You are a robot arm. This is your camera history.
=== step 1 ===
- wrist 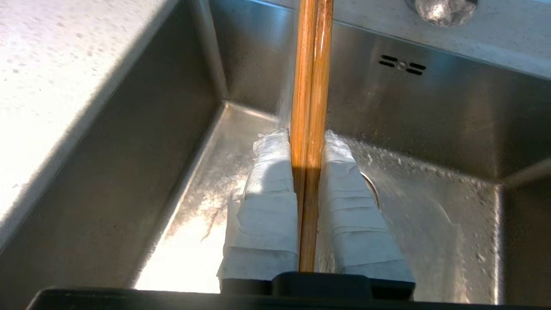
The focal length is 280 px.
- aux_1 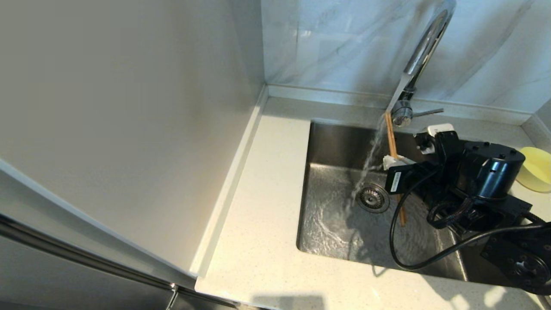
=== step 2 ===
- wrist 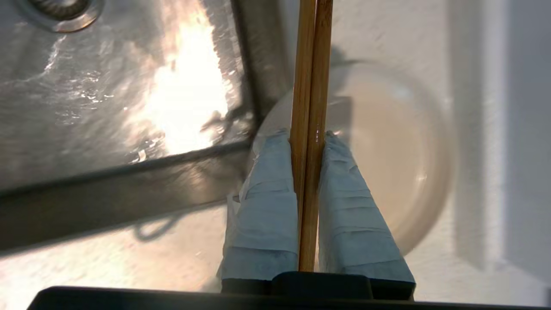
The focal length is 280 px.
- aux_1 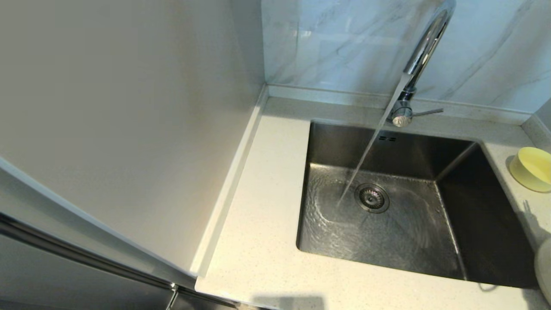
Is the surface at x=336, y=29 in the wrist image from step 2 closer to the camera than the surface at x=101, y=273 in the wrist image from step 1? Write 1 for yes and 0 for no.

1

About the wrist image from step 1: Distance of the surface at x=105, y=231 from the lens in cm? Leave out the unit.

29.6

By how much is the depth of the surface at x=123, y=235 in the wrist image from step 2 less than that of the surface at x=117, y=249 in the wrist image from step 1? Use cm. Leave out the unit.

7.2

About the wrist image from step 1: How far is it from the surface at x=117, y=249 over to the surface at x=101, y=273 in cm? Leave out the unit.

2.8

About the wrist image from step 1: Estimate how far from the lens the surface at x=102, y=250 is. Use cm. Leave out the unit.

30.0

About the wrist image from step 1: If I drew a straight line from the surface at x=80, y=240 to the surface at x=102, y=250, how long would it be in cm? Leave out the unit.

4.5

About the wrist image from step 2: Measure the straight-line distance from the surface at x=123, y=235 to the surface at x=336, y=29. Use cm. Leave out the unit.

27.1

